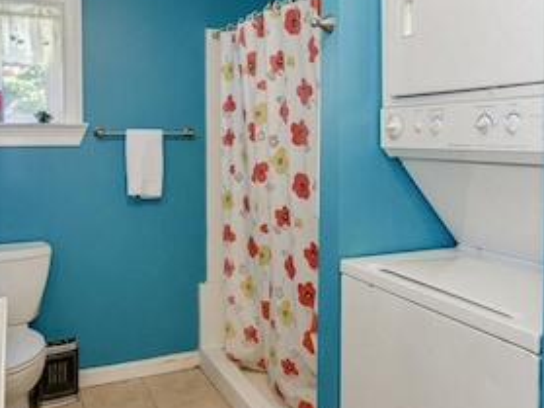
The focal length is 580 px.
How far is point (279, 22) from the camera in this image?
2417 mm

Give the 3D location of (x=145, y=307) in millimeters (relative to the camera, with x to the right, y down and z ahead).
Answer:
(-668, 532, 3225)

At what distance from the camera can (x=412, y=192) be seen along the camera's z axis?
1.79m

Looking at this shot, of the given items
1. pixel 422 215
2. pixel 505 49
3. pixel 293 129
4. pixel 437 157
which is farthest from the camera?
pixel 293 129

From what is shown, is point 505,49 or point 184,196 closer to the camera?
point 505,49

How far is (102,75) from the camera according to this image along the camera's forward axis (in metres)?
2.97

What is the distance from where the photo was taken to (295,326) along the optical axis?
255 cm

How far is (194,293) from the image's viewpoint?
3.32 m

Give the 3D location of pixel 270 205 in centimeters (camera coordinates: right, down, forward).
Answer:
(-1, 0, 265)

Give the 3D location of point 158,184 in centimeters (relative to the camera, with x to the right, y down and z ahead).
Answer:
(-59, -11, 309)

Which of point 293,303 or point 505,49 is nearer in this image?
point 505,49

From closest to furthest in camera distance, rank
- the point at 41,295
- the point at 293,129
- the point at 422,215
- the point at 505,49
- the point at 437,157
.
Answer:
1. the point at 505,49
2. the point at 437,157
3. the point at 422,215
4. the point at 293,129
5. the point at 41,295

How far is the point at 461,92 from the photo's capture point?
4.58ft

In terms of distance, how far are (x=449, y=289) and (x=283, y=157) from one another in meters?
1.24

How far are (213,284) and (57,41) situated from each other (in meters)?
1.52

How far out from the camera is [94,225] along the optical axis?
305 centimetres

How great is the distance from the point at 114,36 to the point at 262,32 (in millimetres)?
859

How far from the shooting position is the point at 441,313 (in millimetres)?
1293

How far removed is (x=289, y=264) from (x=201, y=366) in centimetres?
111

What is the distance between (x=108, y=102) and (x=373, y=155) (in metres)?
1.76

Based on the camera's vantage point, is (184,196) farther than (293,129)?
Yes

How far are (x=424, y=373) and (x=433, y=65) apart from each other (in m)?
0.74

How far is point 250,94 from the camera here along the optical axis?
2749 millimetres
